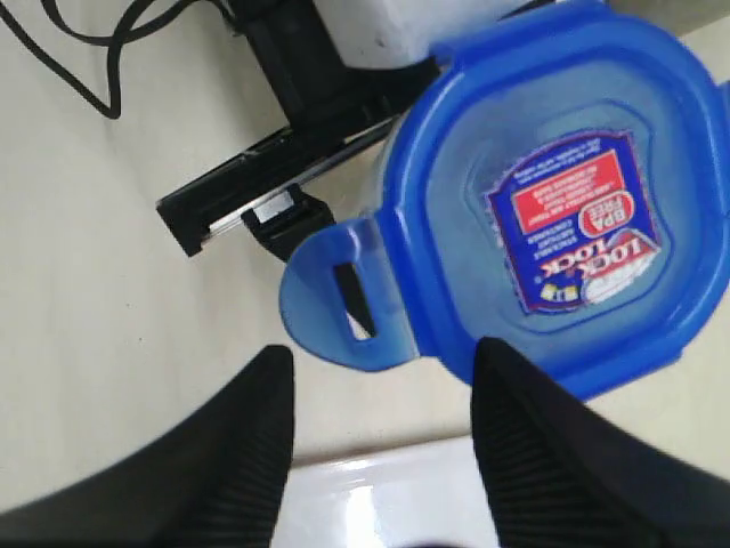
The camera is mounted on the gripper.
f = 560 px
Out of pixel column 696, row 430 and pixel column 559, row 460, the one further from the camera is pixel column 696, row 430.
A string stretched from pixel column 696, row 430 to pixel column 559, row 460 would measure 0.323 meters.
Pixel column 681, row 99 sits 0.137 meters from the camera.
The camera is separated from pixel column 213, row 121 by 0.294 meters.
